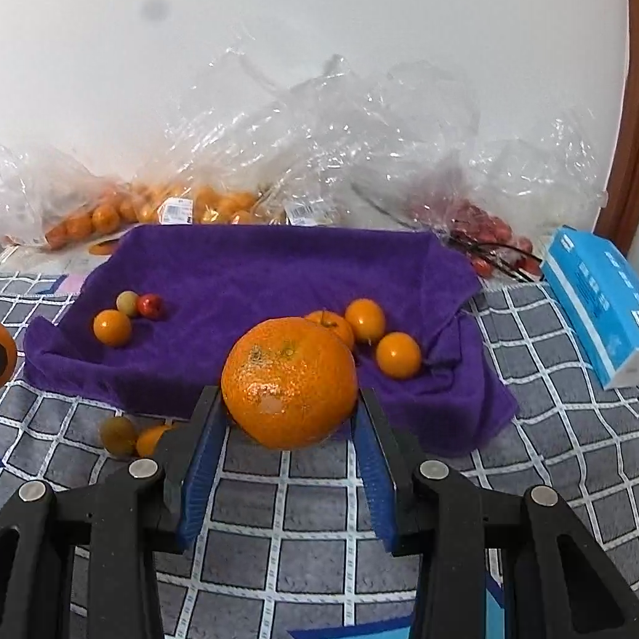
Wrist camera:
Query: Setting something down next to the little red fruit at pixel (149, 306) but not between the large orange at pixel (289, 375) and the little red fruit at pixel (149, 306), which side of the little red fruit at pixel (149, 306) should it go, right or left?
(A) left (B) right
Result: (A)
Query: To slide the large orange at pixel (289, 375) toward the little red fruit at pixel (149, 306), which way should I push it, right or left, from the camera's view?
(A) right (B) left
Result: (B)
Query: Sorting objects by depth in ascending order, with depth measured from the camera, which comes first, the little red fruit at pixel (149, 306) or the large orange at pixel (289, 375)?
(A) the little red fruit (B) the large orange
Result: (B)
